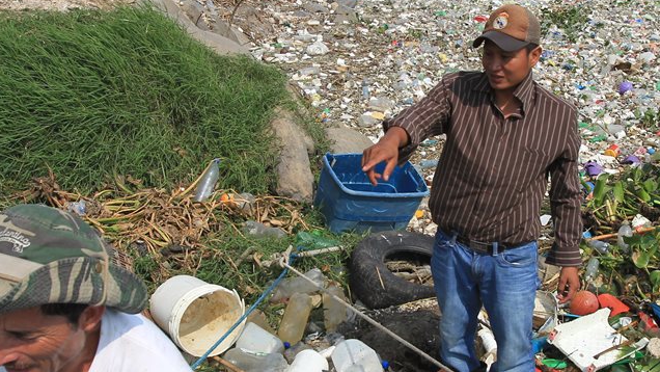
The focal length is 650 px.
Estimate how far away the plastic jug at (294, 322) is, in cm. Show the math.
Edges: (304, 292), (286, 344)
True span: about 27.5 cm
Apparent span = sqrt((304 - 286)^2 + (344 - 292)^2) = 55 px
Depth = focal length * true span / apparent span = 650 * 27.5 / 55 = 325.0 cm
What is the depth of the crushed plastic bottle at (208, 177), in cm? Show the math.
Edges: (219, 158), (197, 202)
True span: about 29.8 cm
Apparent span = sqrt((219 - 197)^2 + (202 - 158)^2) = 49 px
Depth = focal length * true span / apparent span = 650 * 29.8 / 49 = 395.3 cm
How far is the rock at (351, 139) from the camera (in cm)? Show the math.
Edges: (326, 139), (369, 139)
True span: about 32.3 cm
Apparent span = 369 - 326 = 43 px
Depth = focal length * true span / apparent span = 650 * 32.3 / 43 = 488.3 cm
